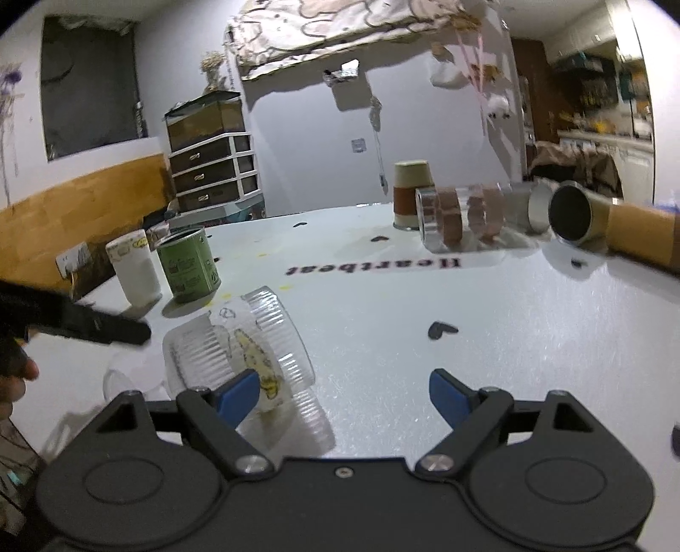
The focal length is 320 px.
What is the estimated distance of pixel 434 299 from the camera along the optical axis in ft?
0.943

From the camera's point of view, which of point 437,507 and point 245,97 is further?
point 245,97

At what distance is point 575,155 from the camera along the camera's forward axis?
92.0 cm

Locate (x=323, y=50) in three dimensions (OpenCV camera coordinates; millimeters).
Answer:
(-94, -954, 958)

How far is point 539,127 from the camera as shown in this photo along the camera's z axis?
244.0cm

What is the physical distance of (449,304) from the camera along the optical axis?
0.902ft

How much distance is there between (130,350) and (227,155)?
40.37 inches

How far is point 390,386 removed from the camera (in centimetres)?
19.8

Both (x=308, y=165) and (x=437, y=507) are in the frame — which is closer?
(x=437, y=507)

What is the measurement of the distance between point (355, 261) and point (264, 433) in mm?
267

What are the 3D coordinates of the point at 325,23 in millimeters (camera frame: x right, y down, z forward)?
(-86, -1064, 898)

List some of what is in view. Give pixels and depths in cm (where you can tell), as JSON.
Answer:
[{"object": "white table", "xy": [467, 322], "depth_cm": 24.6}, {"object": "clear ribbed glass cup", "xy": [238, 344]}]

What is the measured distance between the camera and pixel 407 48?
92.3cm

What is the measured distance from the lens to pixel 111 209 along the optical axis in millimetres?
1065

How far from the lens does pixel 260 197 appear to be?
1329 mm

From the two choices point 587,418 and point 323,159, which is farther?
point 323,159

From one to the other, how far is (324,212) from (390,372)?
54.2 centimetres

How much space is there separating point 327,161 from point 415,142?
367mm
